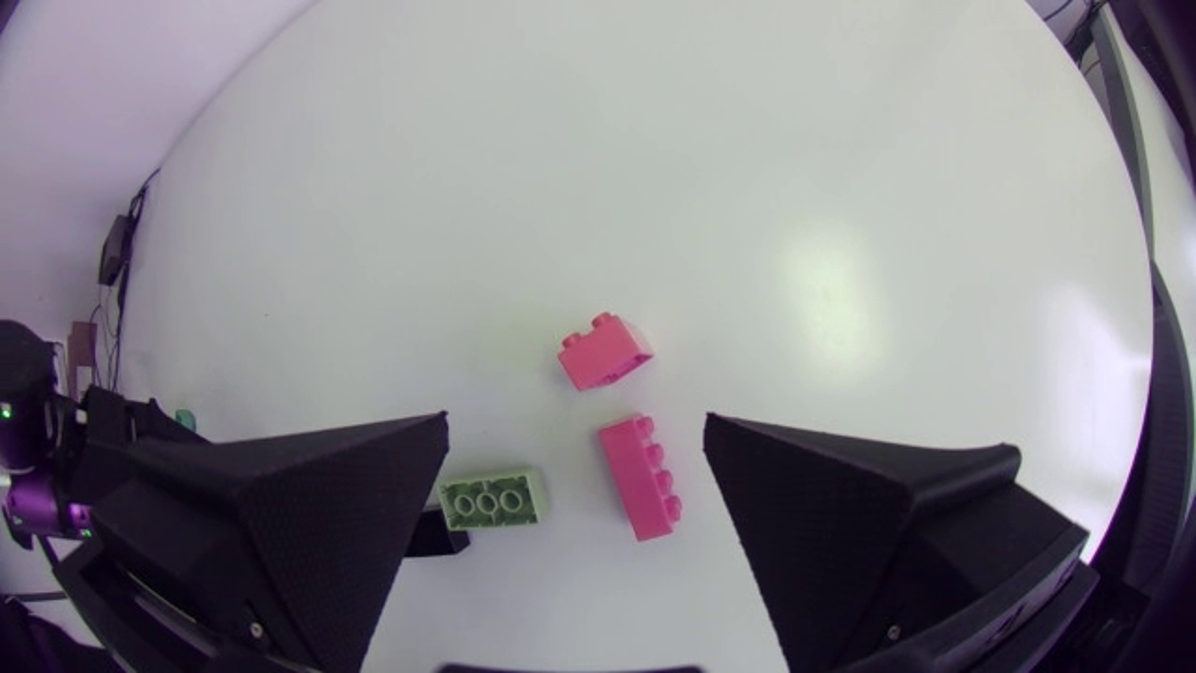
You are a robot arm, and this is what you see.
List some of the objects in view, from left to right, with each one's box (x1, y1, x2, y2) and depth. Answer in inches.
1. green toy brick: [437, 467, 548, 531], 8.7 in
2. pink toy brick: [559, 312, 652, 391], 6.9 in
3. pink toy brick: [598, 415, 682, 542], 7.7 in

